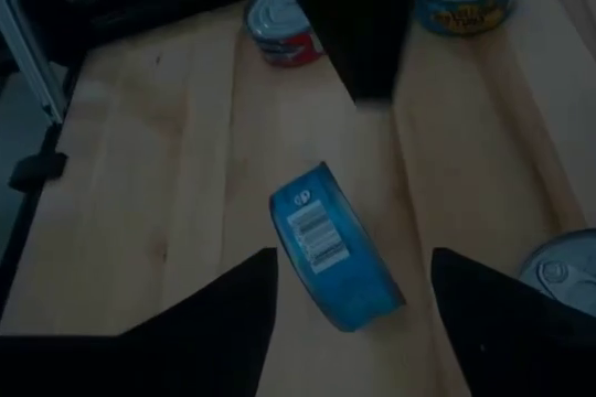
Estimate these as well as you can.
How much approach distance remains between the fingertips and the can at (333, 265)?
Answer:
It's 33 millimeters.
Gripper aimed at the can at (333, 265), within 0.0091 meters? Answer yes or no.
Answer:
no
